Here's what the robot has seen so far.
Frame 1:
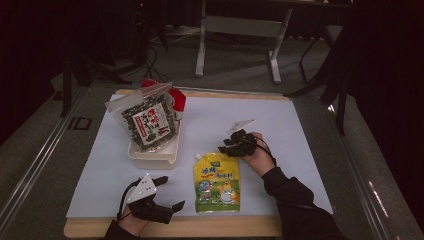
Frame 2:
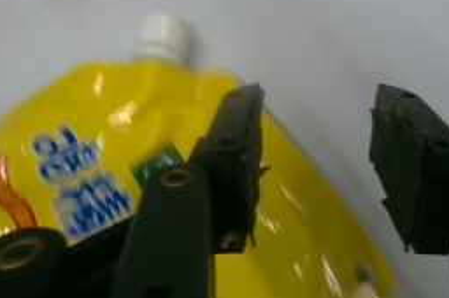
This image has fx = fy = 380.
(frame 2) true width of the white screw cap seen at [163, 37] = 2.4 cm
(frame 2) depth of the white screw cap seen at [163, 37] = 16.8 cm
